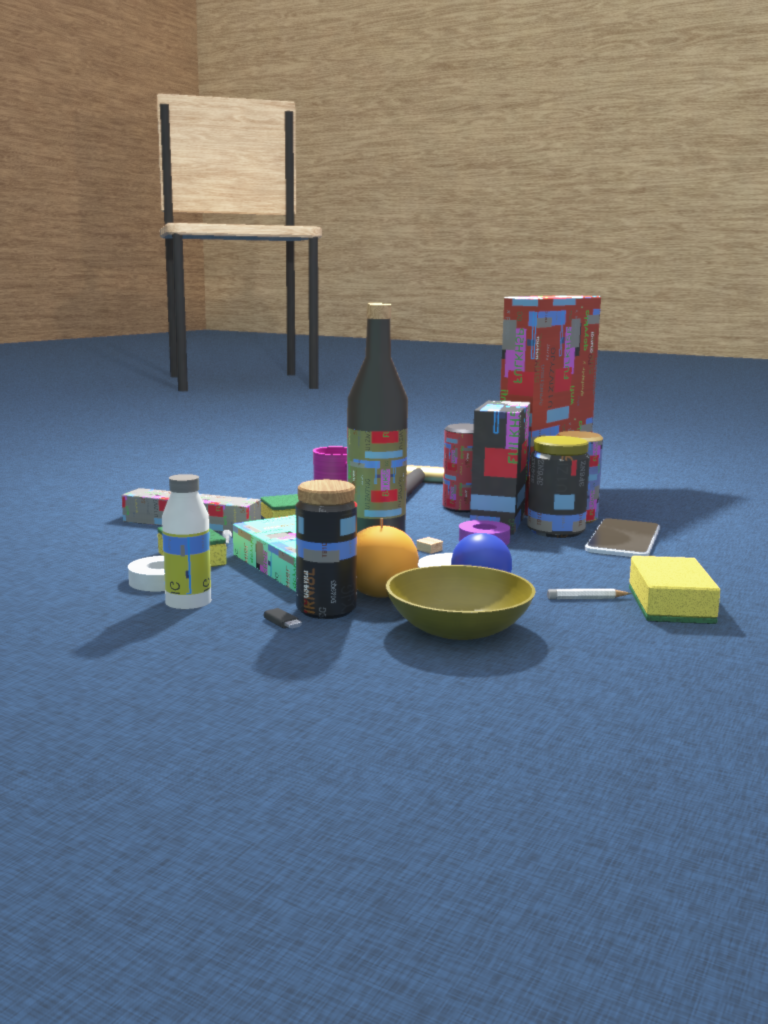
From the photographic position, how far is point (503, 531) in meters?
1.235

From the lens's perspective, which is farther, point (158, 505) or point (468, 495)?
point (468, 495)

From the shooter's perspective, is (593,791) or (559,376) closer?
(593,791)

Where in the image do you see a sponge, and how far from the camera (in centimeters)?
(674,590), 96.5 centimeters

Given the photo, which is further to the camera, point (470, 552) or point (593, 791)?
point (470, 552)

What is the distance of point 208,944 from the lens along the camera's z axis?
19.71 inches

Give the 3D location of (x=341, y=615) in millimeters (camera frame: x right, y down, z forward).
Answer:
(-43, 104, 971)

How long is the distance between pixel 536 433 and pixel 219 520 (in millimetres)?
463

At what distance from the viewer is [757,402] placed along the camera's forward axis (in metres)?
2.684

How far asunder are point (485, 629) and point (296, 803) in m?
0.309

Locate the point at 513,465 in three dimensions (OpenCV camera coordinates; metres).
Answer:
(0.170, -0.061, 1.271)

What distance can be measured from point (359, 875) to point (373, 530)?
19.71 inches

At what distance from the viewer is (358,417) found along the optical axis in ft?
3.874

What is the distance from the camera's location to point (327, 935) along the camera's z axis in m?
0.509

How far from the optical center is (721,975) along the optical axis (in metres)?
0.484

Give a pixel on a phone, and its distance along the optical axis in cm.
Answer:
(623, 538), 125.1 cm

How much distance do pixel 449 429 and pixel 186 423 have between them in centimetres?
96.1

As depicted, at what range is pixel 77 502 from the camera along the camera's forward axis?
1.436 m

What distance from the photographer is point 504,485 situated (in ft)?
4.200
